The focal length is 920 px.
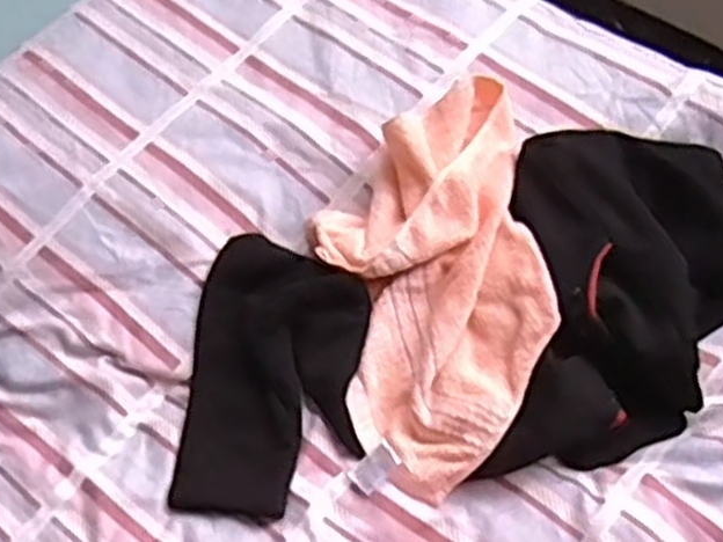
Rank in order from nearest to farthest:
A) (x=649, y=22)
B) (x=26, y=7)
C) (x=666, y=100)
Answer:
1. (x=666, y=100)
2. (x=26, y=7)
3. (x=649, y=22)

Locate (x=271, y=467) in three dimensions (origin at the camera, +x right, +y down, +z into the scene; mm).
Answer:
(-80, 176, 824)

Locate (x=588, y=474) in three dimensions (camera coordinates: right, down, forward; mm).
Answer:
(201, 181, 811)

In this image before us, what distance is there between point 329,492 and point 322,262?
0.218 metres

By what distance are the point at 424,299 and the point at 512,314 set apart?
0.293ft

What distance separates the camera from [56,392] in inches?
34.51

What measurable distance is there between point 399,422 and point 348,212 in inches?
8.79

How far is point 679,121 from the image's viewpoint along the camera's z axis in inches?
36.54

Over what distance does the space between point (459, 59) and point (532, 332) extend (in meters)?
0.329

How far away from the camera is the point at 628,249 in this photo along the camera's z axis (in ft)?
2.728

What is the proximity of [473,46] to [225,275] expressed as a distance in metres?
0.363

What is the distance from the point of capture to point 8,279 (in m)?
0.915

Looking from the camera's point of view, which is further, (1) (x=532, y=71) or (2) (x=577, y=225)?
(1) (x=532, y=71)

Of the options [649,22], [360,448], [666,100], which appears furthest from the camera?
[649,22]

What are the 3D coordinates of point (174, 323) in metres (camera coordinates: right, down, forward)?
(-0.182, 0.051, 0.896)

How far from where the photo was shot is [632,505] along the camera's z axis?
77.7cm

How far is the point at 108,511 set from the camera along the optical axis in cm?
82.5

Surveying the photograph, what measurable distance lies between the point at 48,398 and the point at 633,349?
543 mm

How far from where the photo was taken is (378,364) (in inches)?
33.86

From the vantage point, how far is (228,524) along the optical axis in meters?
0.817

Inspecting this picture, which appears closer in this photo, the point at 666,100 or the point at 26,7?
the point at 666,100

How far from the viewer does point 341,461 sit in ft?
2.714

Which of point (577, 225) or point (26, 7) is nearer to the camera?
point (577, 225)
